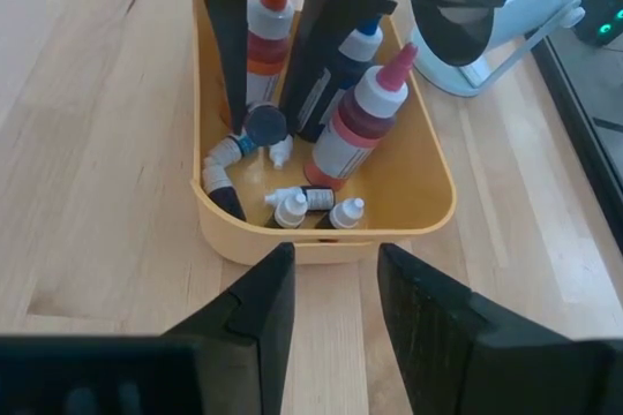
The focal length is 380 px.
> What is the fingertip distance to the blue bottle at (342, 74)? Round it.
0.17 m.
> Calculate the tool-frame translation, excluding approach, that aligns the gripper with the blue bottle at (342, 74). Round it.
Right 0.02 m; up 0.05 m.
